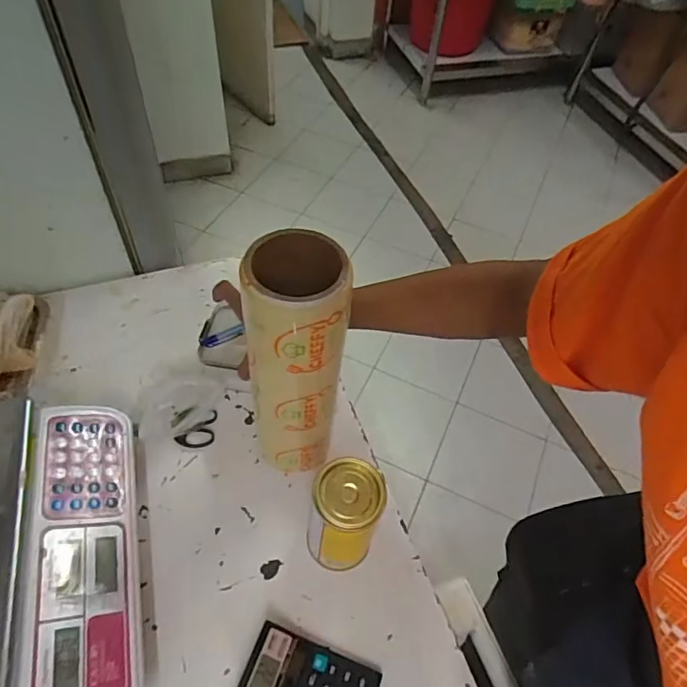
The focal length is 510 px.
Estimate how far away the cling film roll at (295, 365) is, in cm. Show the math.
Endpoints: (295, 228), (295, 472)
True size ~ 24.9 cm
Size in pixels = 472 - 228 = 244 px
Distance = focal length * true size / size in pixels = 510 * 24.9 / 244 = 52.0 cm
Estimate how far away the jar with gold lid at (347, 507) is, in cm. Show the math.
Endpoints: (361, 460), (325, 568)
True size ~ 12.0 cm
Size in pixels = sqrt((361 - 325)**2 + (568 - 460)**2) = 114 px
Distance = focal length * true size / size in pixels = 510 * 12.0 / 114 = 53.7 cm
